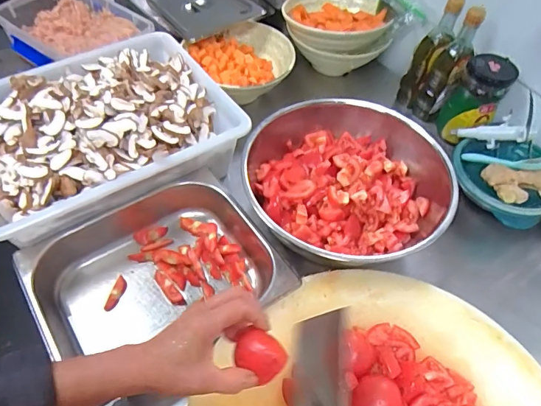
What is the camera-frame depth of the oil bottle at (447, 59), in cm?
81.9
